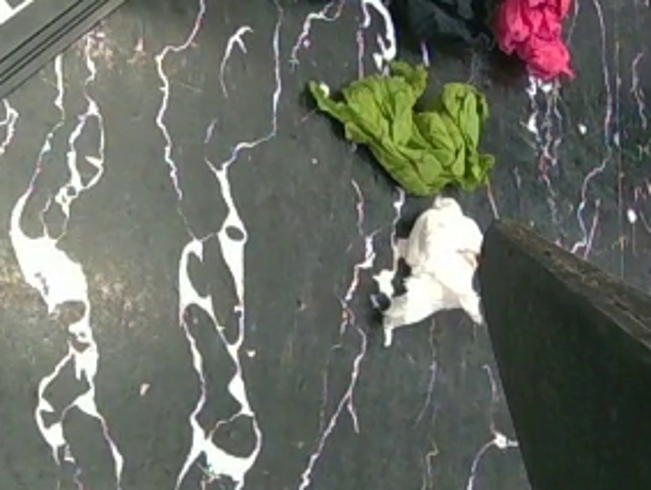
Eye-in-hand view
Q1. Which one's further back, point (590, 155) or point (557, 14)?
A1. point (590, 155)

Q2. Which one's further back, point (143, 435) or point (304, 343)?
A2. point (304, 343)

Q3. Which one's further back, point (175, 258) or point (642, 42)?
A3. point (642, 42)

